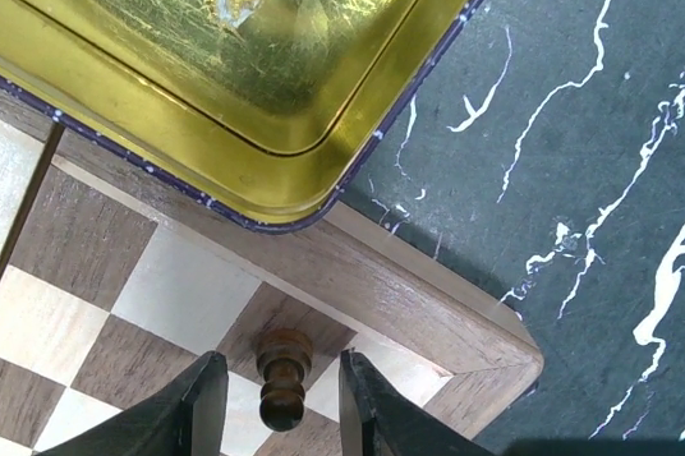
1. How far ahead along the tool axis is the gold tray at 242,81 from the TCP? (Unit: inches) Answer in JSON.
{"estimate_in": 1.8}
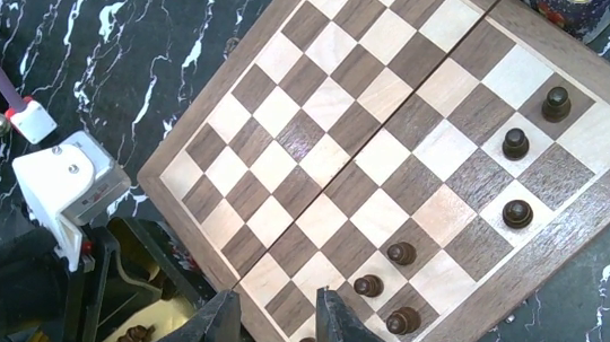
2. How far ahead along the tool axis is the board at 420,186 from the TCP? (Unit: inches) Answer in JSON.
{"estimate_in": 5.9}
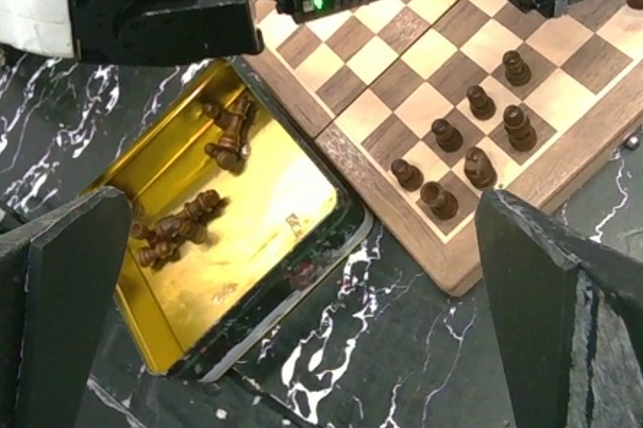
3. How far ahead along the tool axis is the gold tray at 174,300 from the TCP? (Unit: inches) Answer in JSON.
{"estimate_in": 4.8}
